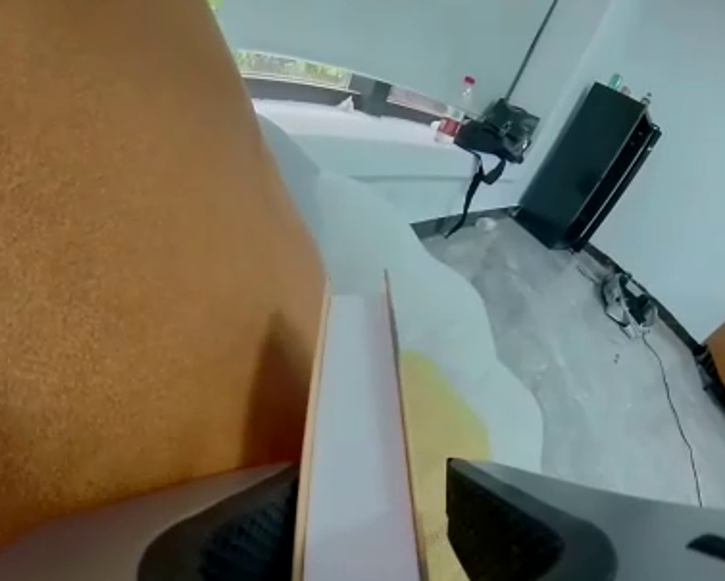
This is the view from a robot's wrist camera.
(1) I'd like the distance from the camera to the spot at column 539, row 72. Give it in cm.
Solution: approx. 120.4 centimetres
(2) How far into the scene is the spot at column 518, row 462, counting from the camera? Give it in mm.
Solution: approx. 368 millimetres
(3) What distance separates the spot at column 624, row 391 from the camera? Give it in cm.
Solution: approx. 87.6 centimetres
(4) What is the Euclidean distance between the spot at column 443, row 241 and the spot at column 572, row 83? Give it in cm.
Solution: approx. 115.6 centimetres
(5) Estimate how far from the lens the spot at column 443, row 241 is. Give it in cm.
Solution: approx. 129.0 centimetres
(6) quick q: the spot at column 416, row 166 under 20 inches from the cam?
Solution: no
